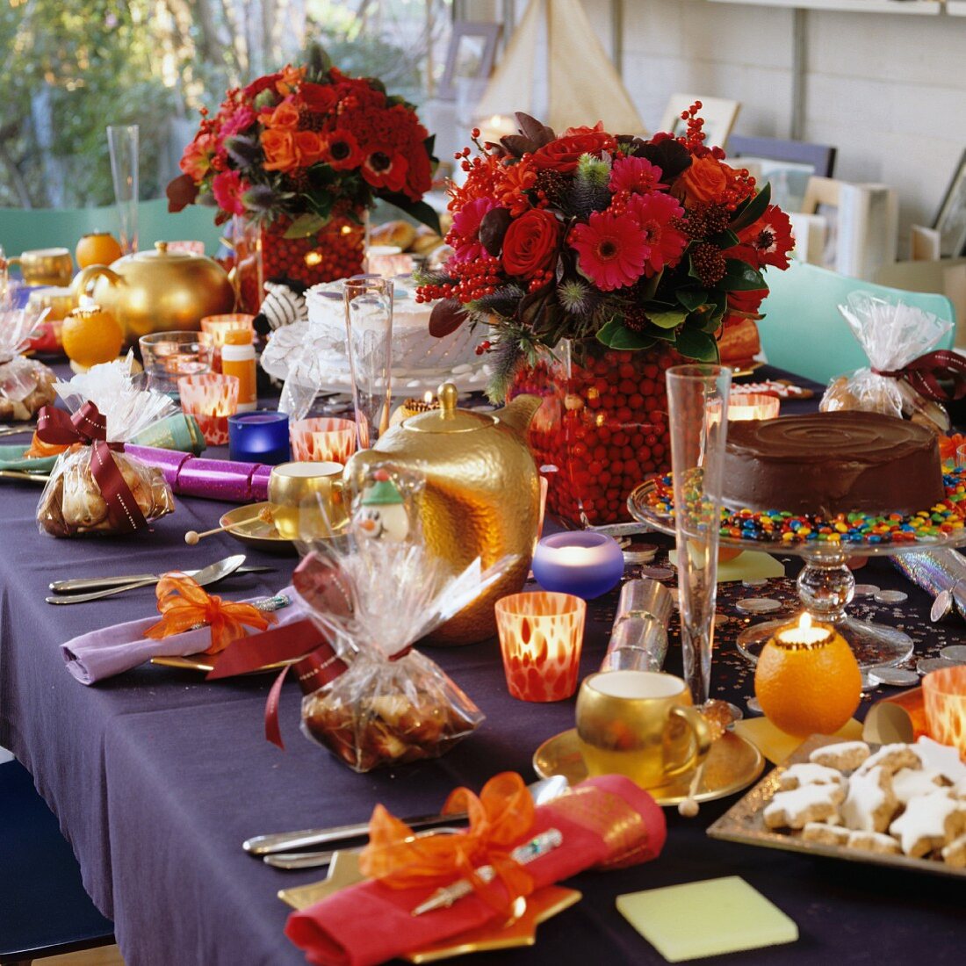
* **the pink napkin at (140, 647) camera distance (cm):** 168
* **depth margin the red flower bouquet at (601, 289) over the cellophane wrapped gift bag at (383, 637) (cm):** 39
* **the drinking glass at (698, 508) to the red flower bouquet at (601, 289) dist (cm):** 44
* **the gold teapot at (469, 494) distance from viewpoint (cm):** 166
* **the silver knife at (364, 827) depth (cm):** 141
* **the drinking glass at (698, 508) depth estimate (cm):** 148
